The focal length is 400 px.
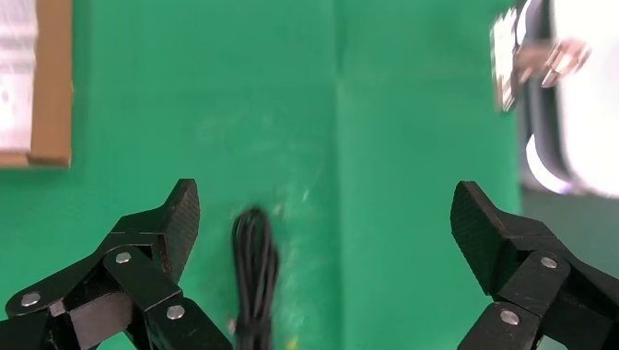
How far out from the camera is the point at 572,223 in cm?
33.8

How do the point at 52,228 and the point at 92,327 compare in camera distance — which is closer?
the point at 92,327

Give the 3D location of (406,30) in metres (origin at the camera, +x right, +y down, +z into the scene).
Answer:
(0.084, -0.125, 0.345)

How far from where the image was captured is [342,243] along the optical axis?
0.341m

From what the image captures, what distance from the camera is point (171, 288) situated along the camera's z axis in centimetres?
9.3

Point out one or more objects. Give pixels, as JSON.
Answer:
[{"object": "data cable", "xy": [255, 284]}]

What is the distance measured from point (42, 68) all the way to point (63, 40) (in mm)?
31

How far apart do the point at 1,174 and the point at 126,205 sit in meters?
0.118

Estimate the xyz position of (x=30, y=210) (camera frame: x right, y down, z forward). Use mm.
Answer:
(-246, 31, 348)

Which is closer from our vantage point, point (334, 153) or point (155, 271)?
point (155, 271)

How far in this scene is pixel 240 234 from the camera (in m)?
0.333

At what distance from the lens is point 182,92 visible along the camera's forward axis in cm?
34.8

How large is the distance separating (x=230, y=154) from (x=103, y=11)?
174 mm

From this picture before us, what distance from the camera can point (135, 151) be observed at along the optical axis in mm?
348

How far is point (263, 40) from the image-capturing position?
0.348 metres

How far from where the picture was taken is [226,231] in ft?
1.127

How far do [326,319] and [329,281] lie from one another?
0.032 meters
